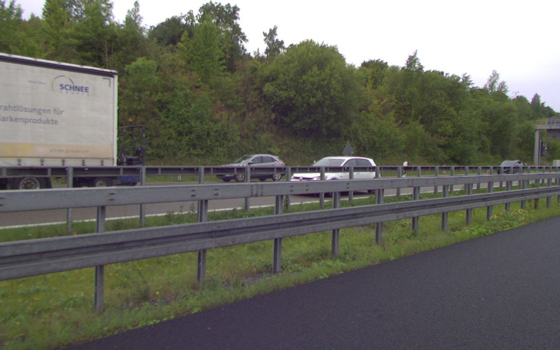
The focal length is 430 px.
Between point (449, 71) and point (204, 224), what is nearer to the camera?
point (204, 224)

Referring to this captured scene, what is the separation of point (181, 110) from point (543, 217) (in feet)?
80.1

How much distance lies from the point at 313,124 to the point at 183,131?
13153 mm

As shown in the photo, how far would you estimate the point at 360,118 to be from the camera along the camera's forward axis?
45761 mm

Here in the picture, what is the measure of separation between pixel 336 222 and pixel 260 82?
137ft

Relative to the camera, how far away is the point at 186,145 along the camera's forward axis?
3163 cm

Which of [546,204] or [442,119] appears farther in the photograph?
[442,119]

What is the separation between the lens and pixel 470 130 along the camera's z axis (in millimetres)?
57881

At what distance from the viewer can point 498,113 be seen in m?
71.6

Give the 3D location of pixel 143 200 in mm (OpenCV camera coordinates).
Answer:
(-1496, 271, 4562)

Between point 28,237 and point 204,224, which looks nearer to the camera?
point 28,237

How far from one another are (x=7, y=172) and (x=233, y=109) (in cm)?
3465

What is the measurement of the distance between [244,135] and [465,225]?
28.3 metres

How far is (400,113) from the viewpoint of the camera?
60.7 metres

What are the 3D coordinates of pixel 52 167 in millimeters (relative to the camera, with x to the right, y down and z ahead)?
(-3876, -118, 6985)

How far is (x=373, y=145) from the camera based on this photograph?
4589cm

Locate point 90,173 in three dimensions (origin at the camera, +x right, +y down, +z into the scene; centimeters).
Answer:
(-339, -2, 738)

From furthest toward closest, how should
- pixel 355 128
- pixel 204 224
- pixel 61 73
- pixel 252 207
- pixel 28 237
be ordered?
pixel 355 128, pixel 61 73, pixel 252 207, pixel 204 224, pixel 28 237

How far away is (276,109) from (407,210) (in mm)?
35335

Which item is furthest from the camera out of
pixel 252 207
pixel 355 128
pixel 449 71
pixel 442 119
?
pixel 449 71

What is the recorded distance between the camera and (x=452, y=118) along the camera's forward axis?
57847 millimetres

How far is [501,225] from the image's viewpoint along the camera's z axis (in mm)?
10835

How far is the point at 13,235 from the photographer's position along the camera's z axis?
6618 millimetres
